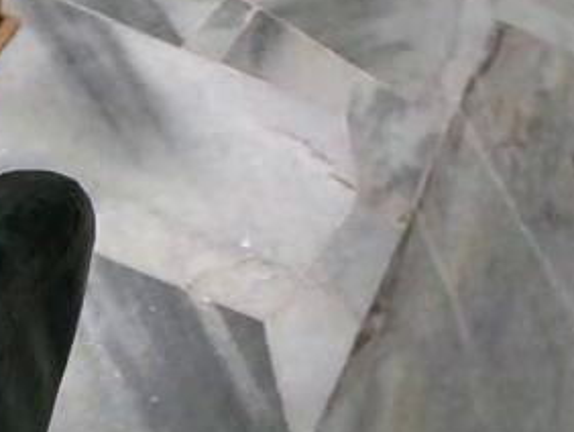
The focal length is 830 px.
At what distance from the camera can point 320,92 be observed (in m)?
1.083

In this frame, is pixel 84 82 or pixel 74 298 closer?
pixel 74 298

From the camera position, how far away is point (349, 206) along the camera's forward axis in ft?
3.296

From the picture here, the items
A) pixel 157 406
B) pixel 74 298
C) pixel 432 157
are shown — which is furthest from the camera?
pixel 432 157

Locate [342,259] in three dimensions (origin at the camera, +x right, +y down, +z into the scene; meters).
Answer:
(0.064, 0.050, 0.965)

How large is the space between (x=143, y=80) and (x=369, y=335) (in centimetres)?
41.4

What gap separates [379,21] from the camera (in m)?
1.184

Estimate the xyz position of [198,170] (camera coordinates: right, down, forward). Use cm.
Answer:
(-10.5, -5.4, 97.4)

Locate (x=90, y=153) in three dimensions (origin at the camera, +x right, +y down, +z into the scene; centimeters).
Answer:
(-22.6, -7.2, 94.9)

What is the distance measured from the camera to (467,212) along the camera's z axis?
1.046 m

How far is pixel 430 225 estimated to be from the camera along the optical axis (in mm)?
1021

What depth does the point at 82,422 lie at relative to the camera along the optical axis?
808 mm

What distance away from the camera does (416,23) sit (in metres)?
1.201

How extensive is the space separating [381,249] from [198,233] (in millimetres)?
219

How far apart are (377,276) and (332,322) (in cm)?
8.5

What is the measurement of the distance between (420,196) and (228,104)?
0.873 ft

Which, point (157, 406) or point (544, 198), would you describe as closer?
point (157, 406)

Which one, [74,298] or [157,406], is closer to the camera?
[74,298]

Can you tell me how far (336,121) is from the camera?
1.066 metres

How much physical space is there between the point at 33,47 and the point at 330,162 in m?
0.391

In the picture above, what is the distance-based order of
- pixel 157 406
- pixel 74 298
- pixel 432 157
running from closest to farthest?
pixel 74 298
pixel 157 406
pixel 432 157

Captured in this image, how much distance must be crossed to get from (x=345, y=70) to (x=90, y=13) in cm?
34.3

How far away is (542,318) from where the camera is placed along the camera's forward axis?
99.6cm
